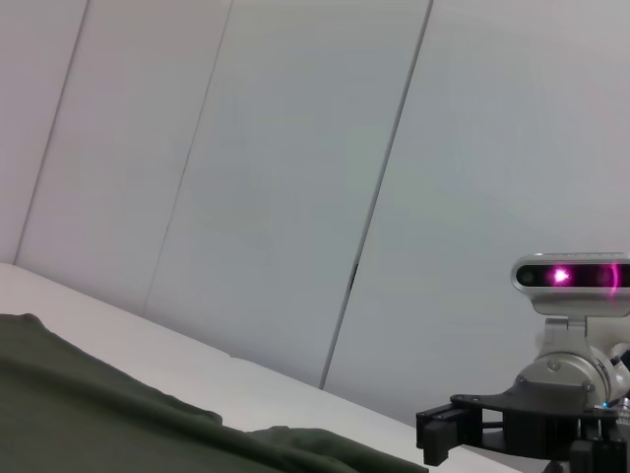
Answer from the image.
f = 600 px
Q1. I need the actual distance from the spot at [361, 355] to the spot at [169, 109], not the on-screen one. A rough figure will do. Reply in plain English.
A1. The Euclidean distance from the spot at [361, 355] to the spot at [169, 109] measures 59 centimetres.

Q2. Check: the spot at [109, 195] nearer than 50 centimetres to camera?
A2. no

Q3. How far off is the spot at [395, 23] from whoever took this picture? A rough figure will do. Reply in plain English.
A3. The distance between the lens and the spot at [395, 23] is 97 centimetres.

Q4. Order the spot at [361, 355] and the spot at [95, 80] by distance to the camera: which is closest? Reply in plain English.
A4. Measured from the camera, the closer of the spot at [361, 355] and the spot at [95, 80] is the spot at [361, 355].

